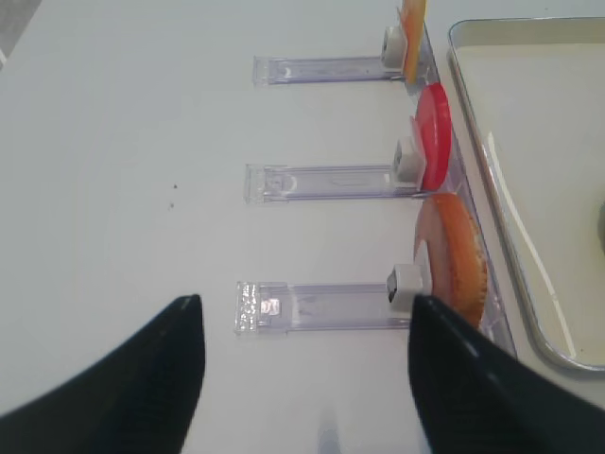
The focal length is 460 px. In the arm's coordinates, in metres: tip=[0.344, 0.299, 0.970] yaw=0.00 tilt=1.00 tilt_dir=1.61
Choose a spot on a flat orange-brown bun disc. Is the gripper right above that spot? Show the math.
Flat orange-brown bun disc: at (458, 255)
Going straight down, the gripper lands at: (325, 447)
Error right in the picture ≈ 0.075 m
Error up in the picture ≈ 0.071 m
Picture right, in the arm's axes = (cos(yaw), sin(yaw)) = (cos(0.00), sin(0.00)) = (1.000, 0.000)
Picture up, in the arm's axes = (-sin(yaw), cos(yaw)) = (0.000, 1.000)
Move = error right × picture right + error up × picture up = 0.075 × (1.000, 0.000) + 0.071 × (0.000, 1.000) = (0.075, 0.071) m
New position = tip + move = (0.344, 0.299) + (0.075, 0.071) = (0.419, 0.370) m
Length of the move = √(0.075² + 0.071²) = 0.103 m
Lined up (within 0.02 m)? 0.103 ≥ 0.02, so no
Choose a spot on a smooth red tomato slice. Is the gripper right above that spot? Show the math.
Smooth red tomato slice: at (436, 137)
Going straight down, the gripper lands at: (325, 447)
Error right in the picture ≈ 0.093 m
Error up in the picture ≈ 0.194 m
Picture right, in the arm's axes = (cos(yaw), sin(yaw)) = (cos(0.00), sin(0.00)) = (1.000, 0.000)
Picture up, in the arm's axes = (-sin(yaw), cos(yaw)) = (0.000, 1.000)
Move = error right × picture right + error up × picture up = 0.093 × (1.000, 0.000) + 0.194 × (0.000, 1.000) = (0.093, 0.194) m
New position = tip + move = (0.344, 0.299) + (0.093, 0.194) = (0.437, 0.493) m
Length of the move = √(0.093² + 0.194²) = 0.215 m
Lined up (within 0.02 m)? 0.215 ≥ 0.02, so no
